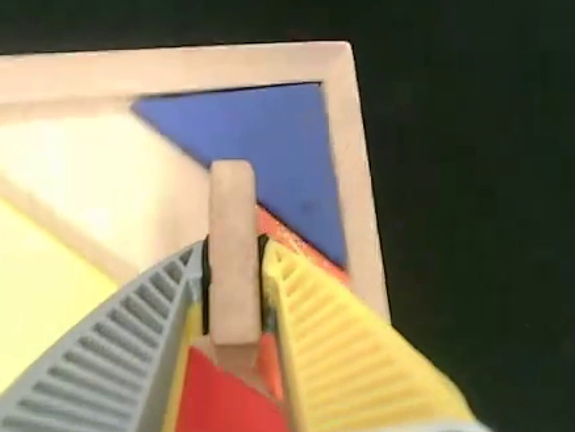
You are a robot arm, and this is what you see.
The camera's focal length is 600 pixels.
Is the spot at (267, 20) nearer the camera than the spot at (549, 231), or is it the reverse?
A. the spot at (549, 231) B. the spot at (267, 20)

B

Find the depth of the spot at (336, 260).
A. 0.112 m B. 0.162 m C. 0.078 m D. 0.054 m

B

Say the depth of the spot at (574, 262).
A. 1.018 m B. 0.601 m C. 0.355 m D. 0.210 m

D

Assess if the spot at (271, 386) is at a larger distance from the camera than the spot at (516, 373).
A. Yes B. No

B

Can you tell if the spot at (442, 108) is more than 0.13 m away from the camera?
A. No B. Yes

B

